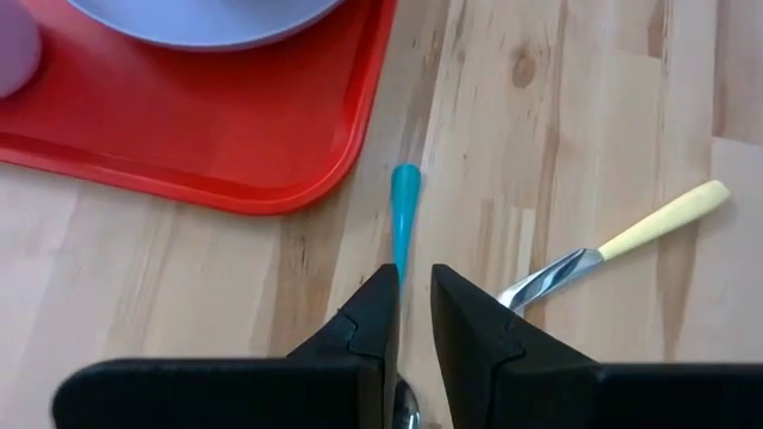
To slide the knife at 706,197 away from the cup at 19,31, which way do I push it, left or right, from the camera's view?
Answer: Right
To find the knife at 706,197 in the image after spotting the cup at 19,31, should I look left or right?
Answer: Right
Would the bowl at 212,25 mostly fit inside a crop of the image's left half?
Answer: Yes
